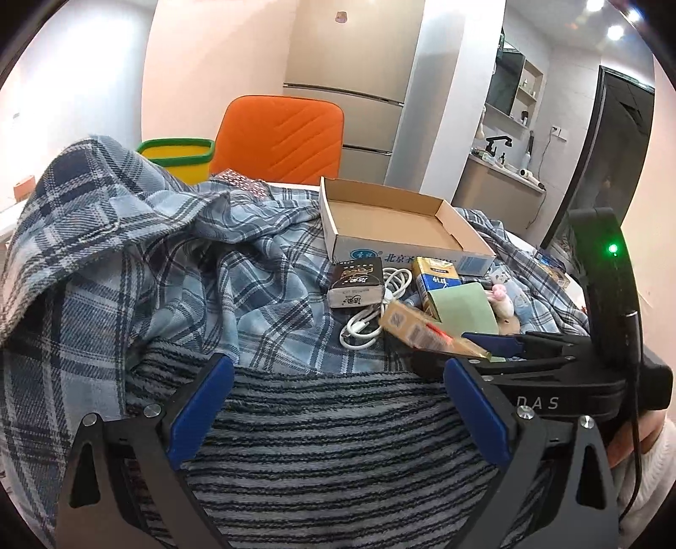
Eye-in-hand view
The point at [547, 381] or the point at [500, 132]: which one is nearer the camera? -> point at [547, 381]
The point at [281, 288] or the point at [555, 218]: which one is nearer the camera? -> point at [281, 288]
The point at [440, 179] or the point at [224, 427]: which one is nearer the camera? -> point at [224, 427]
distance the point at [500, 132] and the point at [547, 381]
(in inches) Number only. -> 85.3
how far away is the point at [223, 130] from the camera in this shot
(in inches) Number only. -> 23.0
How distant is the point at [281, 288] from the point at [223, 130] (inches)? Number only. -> 23.9
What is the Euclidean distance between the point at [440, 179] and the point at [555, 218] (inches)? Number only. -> 45.0
